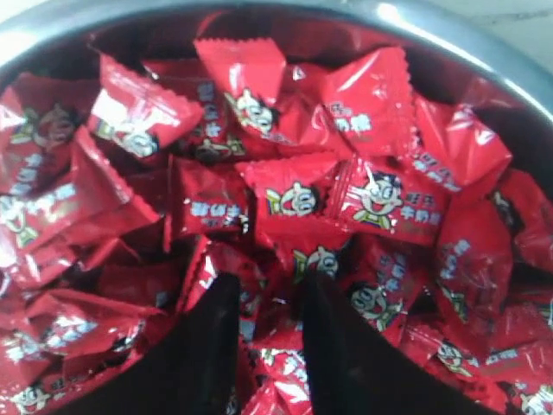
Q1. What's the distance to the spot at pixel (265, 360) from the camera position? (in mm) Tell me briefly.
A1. Looks like 137 mm.

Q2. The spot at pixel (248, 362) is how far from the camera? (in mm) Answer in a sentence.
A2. I'd say 146 mm.

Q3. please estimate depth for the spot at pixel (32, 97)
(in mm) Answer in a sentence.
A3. Its depth is about 96 mm.

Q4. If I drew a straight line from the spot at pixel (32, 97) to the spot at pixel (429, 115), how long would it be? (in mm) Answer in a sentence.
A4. I'd say 93 mm.

